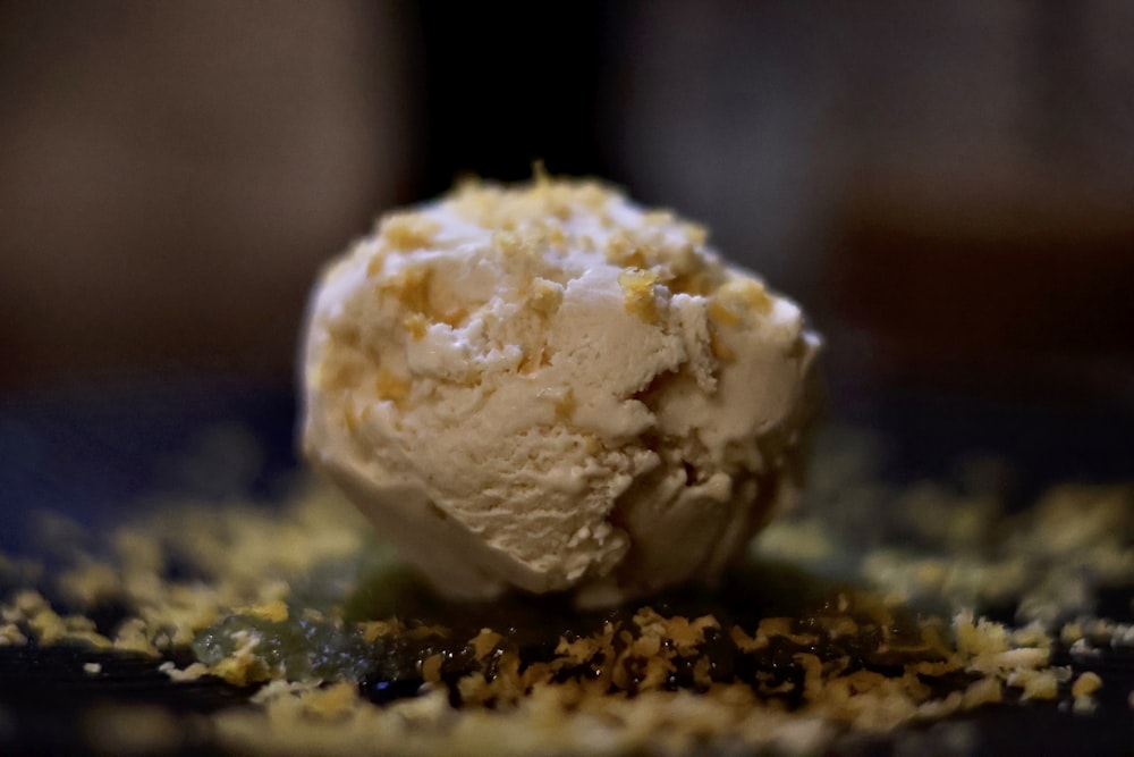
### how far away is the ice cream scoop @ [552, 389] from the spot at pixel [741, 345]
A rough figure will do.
About 2 cm.

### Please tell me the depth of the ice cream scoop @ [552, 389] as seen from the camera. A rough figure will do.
About 18 cm.

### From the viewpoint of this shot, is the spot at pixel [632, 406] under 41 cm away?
Yep.

